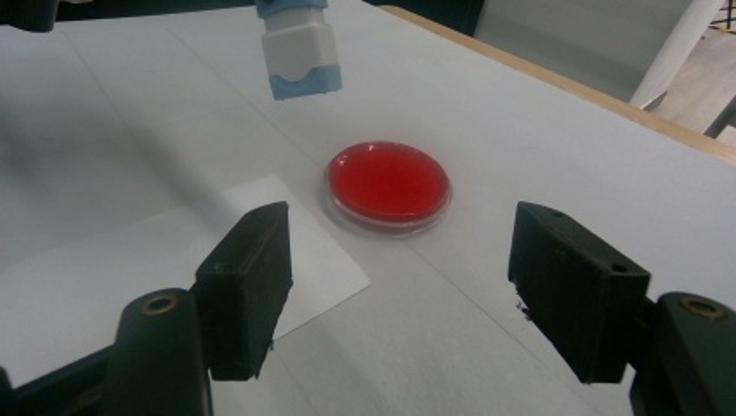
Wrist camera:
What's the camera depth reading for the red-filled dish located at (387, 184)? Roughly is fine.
233 mm.

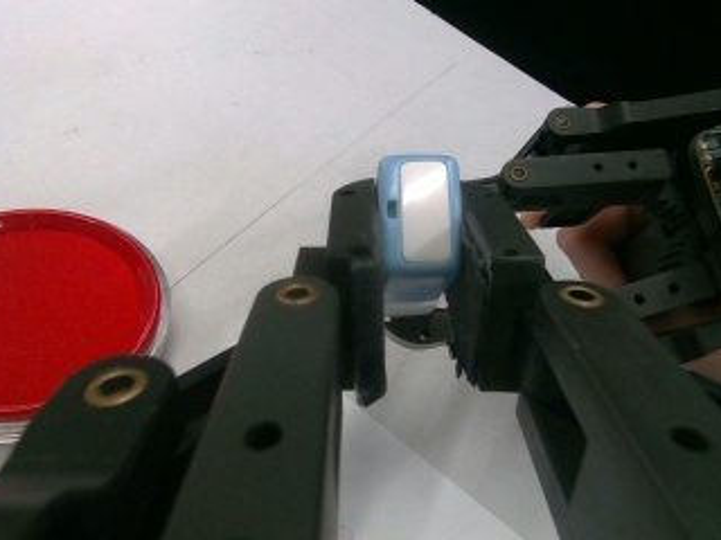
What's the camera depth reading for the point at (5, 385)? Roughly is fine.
143 mm.

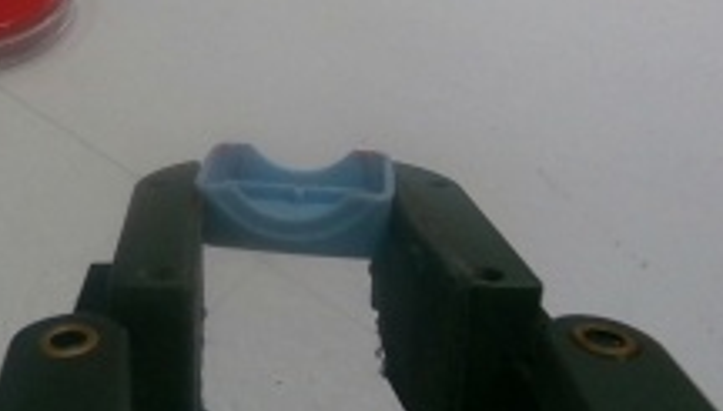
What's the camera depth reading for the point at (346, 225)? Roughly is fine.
98 mm.

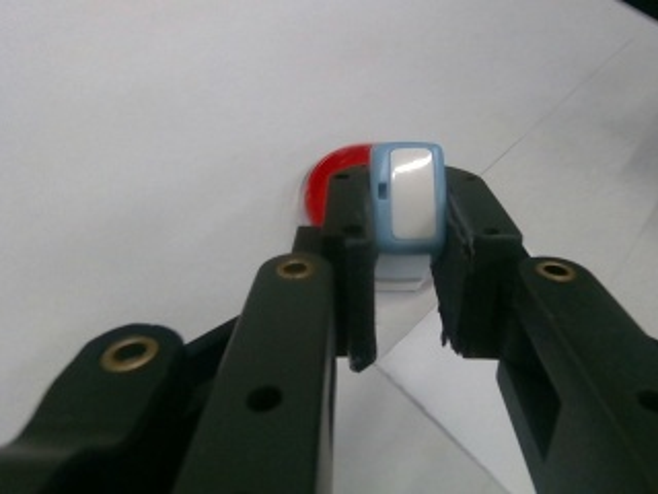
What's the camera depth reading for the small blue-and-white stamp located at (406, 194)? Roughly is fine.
101 mm.

